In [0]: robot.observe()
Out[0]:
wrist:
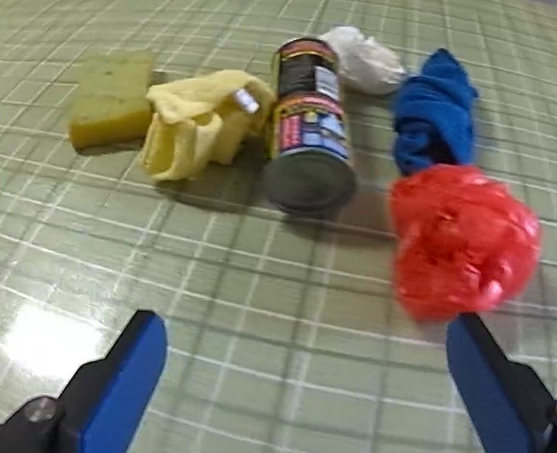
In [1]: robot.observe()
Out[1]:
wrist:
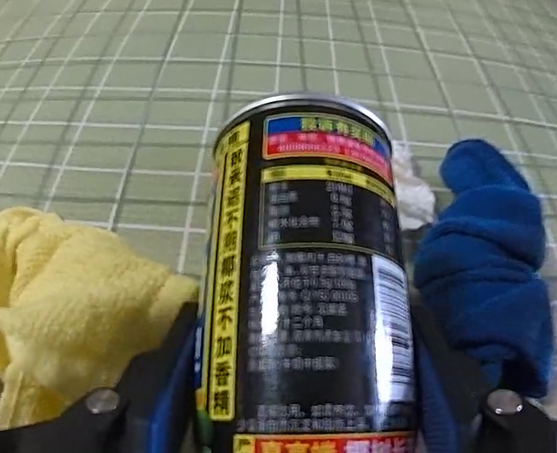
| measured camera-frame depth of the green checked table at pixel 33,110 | 0.239 m. |
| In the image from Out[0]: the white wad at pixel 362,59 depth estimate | 0.309 m. |
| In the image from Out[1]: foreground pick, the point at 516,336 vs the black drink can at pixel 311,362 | The black drink can at pixel 311,362. |
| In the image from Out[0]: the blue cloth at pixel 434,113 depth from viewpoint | 0.263 m. |
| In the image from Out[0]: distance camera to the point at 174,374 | 0.198 m. |
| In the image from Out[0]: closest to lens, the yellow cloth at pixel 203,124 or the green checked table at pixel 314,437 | The green checked table. |
